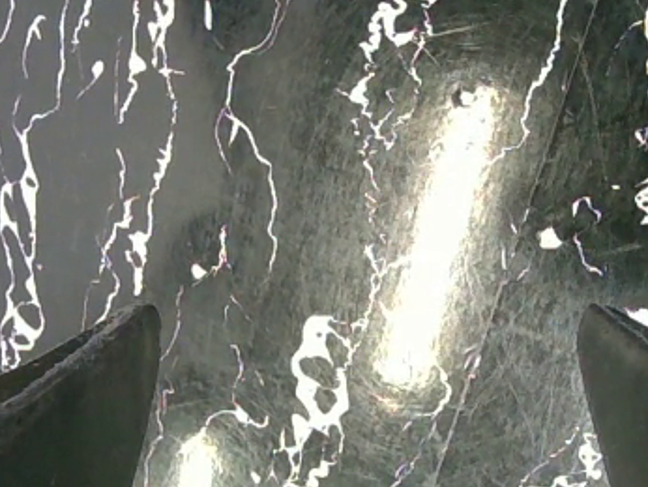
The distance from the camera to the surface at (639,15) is 0.19 m.
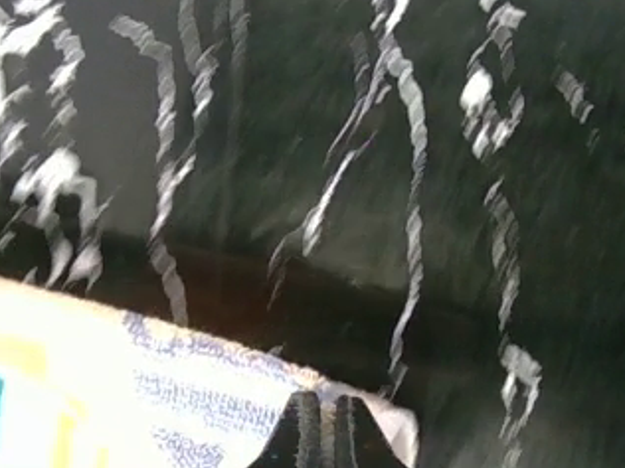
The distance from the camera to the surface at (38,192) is 0.25 m.
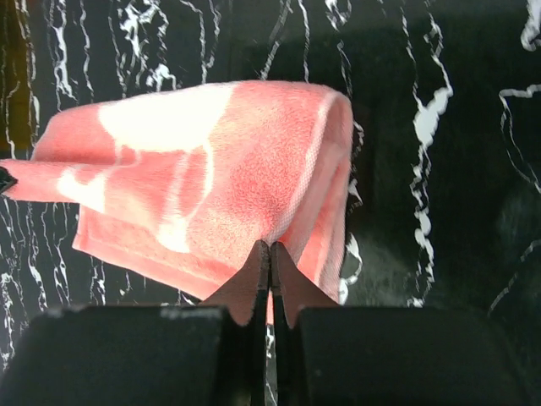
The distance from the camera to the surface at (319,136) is 0.15 m.
